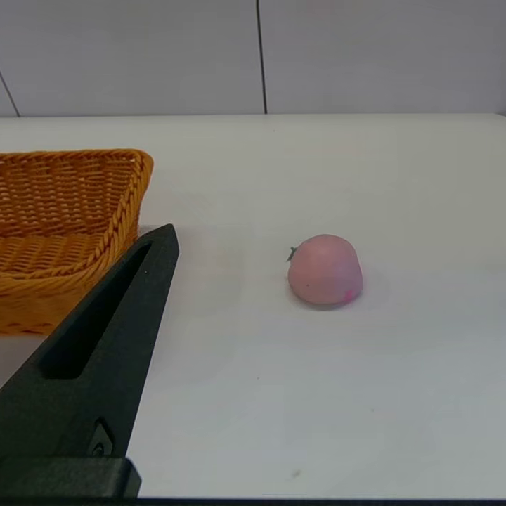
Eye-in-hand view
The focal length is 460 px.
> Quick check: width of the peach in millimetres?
The peach: about 58 mm.
